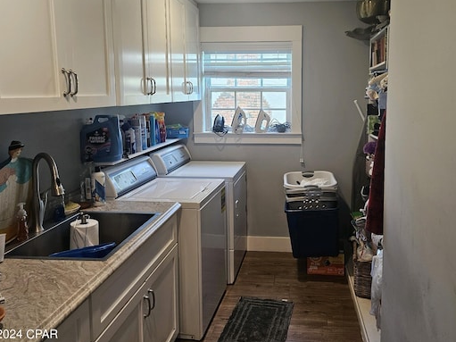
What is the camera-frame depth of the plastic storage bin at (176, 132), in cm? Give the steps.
Edges: (166, 131), (189, 131)
Real size parallel to the image plane ≈ 20.5 cm
Size in the image = 189 - 166 = 23 px
Focal length ≈ 390 px
Depth = focal length · real size / size in the image = 390 · 20.5 / 23 = 347.6 cm
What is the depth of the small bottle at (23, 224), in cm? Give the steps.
Edges: (22, 202), (22, 241)
Real size parallel to the image plane ≈ 16.2 cm
Size in the image = 241 - 202 = 39 px
Depth = focal length · real size / size in the image = 390 · 16.2 / 39 = 162.0 cm
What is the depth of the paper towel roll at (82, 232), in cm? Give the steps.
Edges: (80, 219), (80, 248)
Real size parallel to the image plane ≈ 13.4 cm
Size in the image = 248 - 219 = 29 px
Depth = focal length · real size / size in the image = 390 · 13.4 / 29 = 180.2 cm
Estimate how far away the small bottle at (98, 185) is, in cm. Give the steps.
Edges: (98, 170), (98, 204)
Real size parallel to the image plane ≈ 18.9 cm
Size in the image = 204 - 170 = 34 px
Depth = focal length · real size / size in the image = 390 · 18.9 / 34 = 216.8 cm
